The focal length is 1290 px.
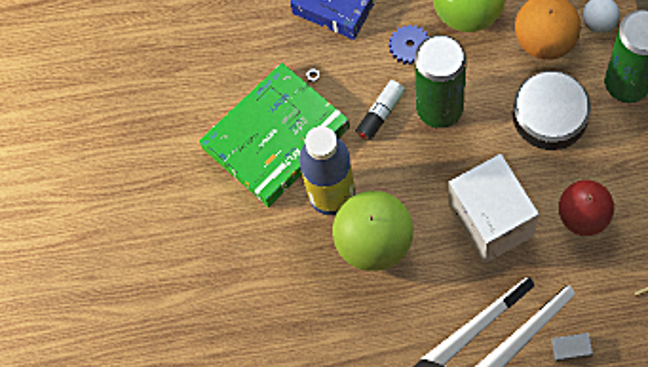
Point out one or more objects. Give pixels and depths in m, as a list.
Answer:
- box (493, 208): 1.308 m
- battery (381, 111): 1.413 m
- block (571, 347): 1.314 m

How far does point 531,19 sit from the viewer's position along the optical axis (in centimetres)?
139.0

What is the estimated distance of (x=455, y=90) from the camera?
133.1 centimetres

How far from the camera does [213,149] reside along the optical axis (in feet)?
4.618

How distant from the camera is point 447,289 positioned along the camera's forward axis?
1.360 metres

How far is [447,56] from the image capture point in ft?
4.282

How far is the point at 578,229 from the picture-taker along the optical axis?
4.373ft

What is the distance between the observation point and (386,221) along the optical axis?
131.3 centimetres
